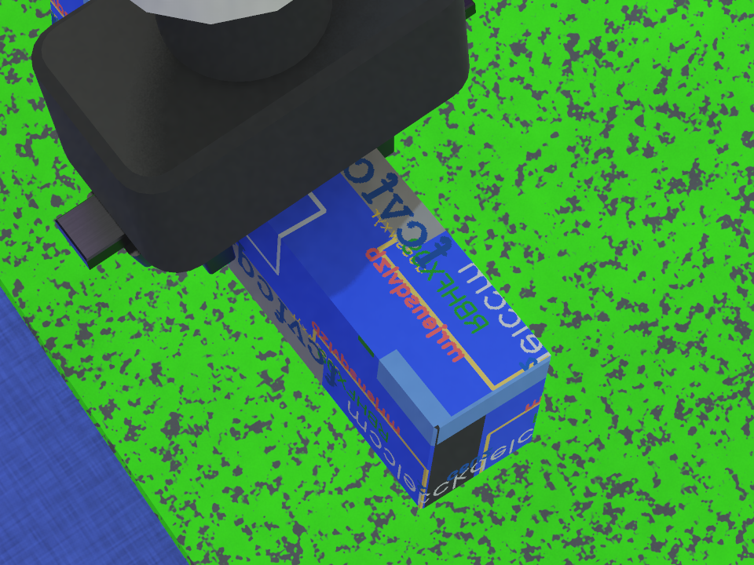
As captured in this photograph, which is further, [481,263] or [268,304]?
[481,263]

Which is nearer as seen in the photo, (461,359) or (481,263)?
(461,359)

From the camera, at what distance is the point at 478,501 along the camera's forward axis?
109.8 cm

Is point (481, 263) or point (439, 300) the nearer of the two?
point (439, 300)

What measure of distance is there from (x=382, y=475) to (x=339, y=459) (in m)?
0.019

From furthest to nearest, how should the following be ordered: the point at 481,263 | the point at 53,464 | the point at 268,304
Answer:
the point at 53,464 → the point at 481,263 → the point at 268,304

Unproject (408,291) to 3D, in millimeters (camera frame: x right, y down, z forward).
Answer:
(9, 2, 733)

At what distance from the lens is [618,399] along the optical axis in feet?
3.597

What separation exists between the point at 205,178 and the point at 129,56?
0.038 meters

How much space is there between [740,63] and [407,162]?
141 mm

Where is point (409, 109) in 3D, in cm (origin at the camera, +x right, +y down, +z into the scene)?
(0.9, -4.6, 71.7)

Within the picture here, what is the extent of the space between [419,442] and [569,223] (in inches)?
14.86

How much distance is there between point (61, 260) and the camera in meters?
1.092

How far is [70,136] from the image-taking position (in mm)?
698

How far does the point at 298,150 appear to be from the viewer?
69.5cm

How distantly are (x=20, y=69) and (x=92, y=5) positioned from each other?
40.4cm

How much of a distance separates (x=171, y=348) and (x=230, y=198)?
408mm

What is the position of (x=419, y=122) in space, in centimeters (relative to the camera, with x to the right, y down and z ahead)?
(1.7, -6.5, 109.0)

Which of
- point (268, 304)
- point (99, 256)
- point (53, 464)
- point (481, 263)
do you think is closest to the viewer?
point (99, 256)

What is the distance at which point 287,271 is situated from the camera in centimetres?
74.9

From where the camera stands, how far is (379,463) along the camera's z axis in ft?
3.600

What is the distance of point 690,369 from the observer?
3.596ft

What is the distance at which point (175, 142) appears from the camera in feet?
2.204
